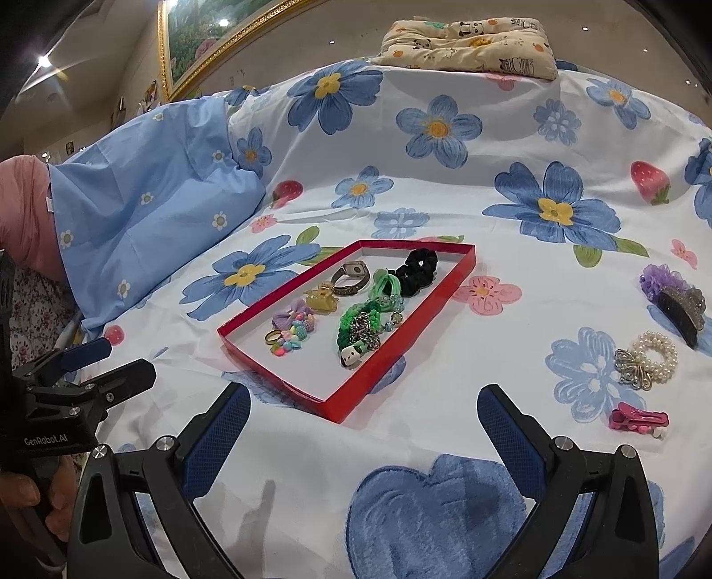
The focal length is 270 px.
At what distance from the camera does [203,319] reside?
37.3cm

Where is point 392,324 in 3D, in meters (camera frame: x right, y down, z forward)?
(0.031, 0.019, 0.275)

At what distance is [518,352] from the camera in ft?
0.68

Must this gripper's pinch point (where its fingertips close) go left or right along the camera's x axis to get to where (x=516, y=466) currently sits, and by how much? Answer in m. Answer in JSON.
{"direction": "right", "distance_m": 0.051}

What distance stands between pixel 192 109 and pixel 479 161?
971mm

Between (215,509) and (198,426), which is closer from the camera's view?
(198,426)

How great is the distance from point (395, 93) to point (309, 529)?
69.5 centimetres

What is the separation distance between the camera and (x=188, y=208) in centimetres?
59.1

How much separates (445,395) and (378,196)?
47.9cm

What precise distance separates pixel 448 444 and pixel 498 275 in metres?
0.23

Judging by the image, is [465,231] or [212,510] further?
[465,231]

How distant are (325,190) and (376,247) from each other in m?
0.29

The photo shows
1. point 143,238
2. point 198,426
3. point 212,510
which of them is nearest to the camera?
point 198,426

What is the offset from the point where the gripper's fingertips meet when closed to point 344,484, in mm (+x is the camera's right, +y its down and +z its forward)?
(-11, 63, 0)

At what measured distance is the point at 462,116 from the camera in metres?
0.45

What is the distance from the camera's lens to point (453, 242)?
1.173 feet

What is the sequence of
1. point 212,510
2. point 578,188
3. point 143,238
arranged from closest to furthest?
1. point 212,510
2. point 578,188
3. point 143,238

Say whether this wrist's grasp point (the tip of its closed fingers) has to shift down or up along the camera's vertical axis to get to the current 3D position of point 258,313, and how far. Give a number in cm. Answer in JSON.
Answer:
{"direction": "up", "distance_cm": 2.6}

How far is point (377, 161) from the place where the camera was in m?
0.57

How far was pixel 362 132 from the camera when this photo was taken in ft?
1.77

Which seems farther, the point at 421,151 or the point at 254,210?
the point at 254,210

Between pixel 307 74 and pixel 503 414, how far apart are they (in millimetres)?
875

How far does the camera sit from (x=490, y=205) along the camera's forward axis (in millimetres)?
462

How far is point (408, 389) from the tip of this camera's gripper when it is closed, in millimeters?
87

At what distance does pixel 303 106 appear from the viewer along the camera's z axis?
55.9 centimetres

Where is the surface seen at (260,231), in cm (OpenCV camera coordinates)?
(-25.2, -18.3, 62.8)

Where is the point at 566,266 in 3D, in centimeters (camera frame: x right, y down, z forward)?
(27.0, -5.2, 28.5)
